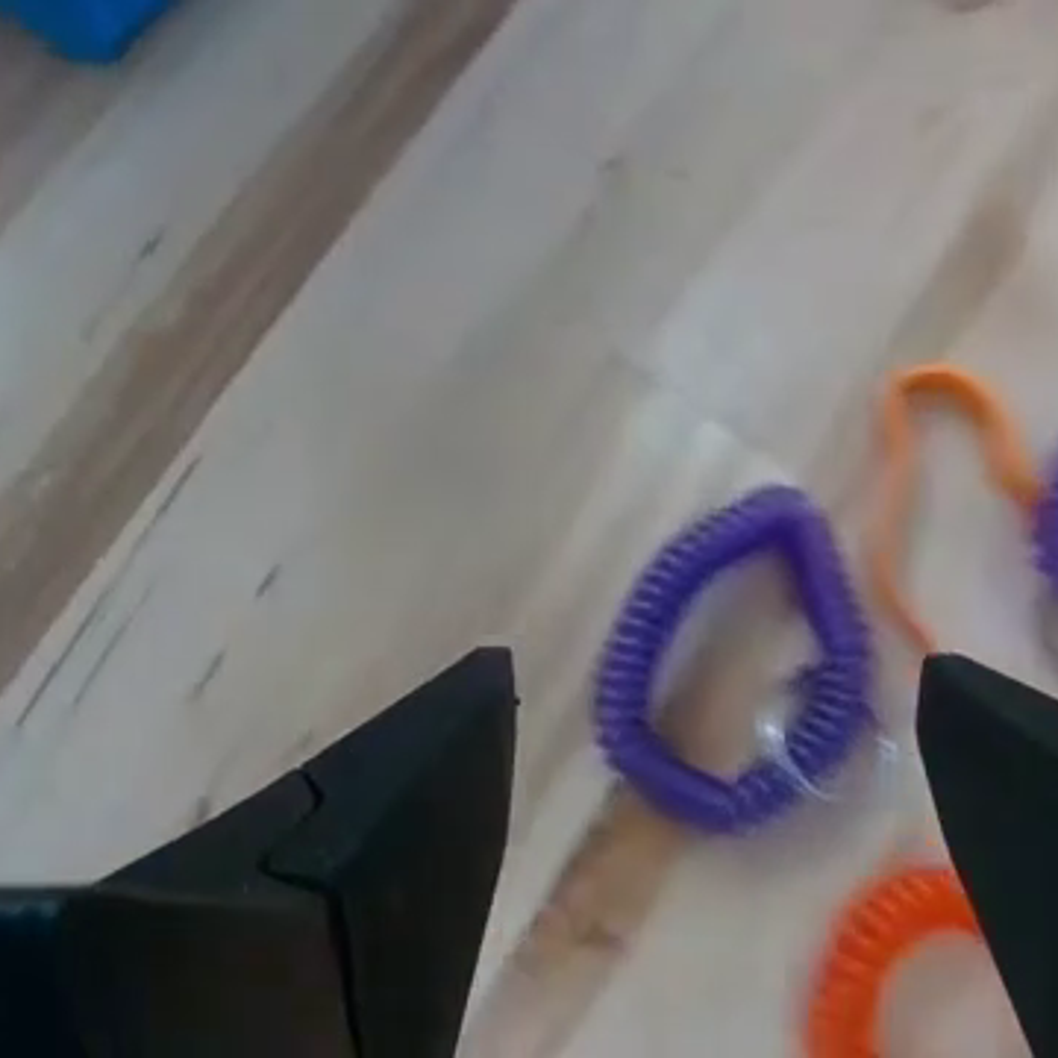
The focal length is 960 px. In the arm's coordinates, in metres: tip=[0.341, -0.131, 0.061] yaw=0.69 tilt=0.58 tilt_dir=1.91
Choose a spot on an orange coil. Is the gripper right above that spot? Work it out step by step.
Orange coil: at (897, 944)
Spot straight below the gripper: (631, 708)
Offset right in the image ~ 0.044 m
Offset up in the image ~ -0.038 m
Image right, in the arm's axes = (cos(yaw), sin(yaw)) = (cos(0.69), sin(0.69)) = (0.771, 0.637)
Image up, in the arm's axes = (-sin(yaw), cos(yaw)) = (-0.637, 0.771)
Move = offset right * image right + offset up * image up = 0.044 * (0.771, 0.637) + (-0.038) * (-0.637, 0.771) = (0.058, -0.001) m
Target = tip + move = (0.341, -0.131) + (0.058, -0.001) = (0.399, -0.132) m
Length of the move = sqrt(0.058**2 + (-0.001)**2) = 0.058 m
Lined up (within 0.02 m)? 0.058 >= 0.02, so no
